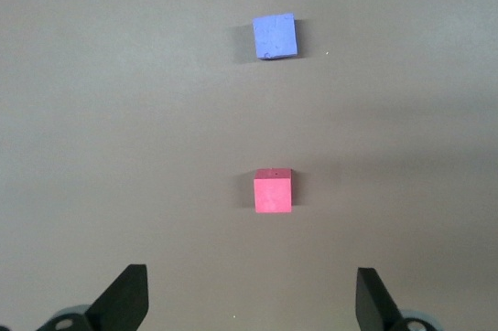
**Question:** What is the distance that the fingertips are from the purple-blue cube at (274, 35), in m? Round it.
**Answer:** 0.43

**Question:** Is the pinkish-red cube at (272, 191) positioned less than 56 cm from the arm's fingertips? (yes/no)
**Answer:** Yes.

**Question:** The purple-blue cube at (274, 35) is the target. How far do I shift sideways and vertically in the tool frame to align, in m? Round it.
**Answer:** right: 0.01 and up: 0.21

